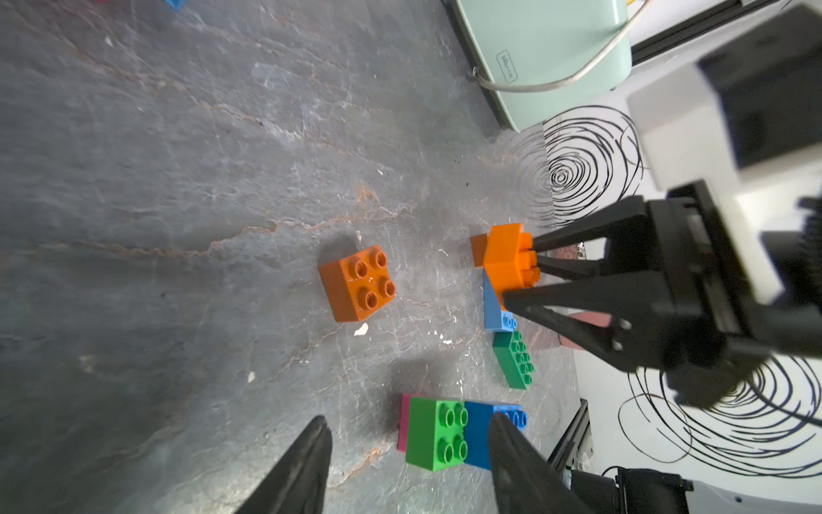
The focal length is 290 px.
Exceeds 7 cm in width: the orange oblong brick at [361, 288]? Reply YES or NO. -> NO
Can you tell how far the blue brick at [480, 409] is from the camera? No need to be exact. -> The camera is 17 cm from the blue brick at [480, 409].
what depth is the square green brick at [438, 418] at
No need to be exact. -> It's roughly 16 cm from the lens.
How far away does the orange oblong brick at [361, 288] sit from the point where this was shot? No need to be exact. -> The camera is 15 cm from the orange oblong brick at [361, 288].
